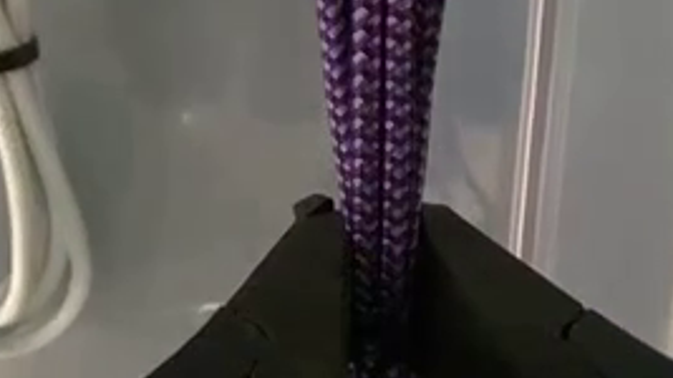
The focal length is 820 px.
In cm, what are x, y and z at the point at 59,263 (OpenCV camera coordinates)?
(-5.3, 1.4, 15.5)

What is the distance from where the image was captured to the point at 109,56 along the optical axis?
0.470ft

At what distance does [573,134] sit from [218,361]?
0.322 ft

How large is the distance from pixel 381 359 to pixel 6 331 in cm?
9.7

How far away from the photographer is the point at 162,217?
0.156 meters

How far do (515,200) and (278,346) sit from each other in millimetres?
92

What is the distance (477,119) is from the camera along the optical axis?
14.5cm

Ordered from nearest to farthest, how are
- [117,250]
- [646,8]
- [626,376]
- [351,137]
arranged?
[626,376] < [351,137] < [646,8] < [117,250]

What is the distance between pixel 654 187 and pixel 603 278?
2.0 centimetres

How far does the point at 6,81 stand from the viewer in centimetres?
13.3

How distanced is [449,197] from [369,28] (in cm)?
7.2

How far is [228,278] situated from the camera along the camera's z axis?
161mm

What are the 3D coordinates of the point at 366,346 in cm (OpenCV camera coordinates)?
(0.3, 1.7, 9.3)

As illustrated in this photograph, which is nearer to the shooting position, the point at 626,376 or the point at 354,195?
the point at 626,376

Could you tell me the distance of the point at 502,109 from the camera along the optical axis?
0.474 ft

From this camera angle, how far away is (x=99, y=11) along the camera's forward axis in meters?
0.140

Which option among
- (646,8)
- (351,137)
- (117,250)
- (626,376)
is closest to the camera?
(626,376)

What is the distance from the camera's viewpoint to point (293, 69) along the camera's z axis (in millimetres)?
143

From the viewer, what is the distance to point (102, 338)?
168 millimetres

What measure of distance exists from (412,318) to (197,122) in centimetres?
7.0

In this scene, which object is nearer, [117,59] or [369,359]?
[369,359]

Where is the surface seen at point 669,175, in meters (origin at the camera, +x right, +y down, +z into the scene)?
(0.059, -0.003, 0.148)

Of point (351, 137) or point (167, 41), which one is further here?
point (167, 41)
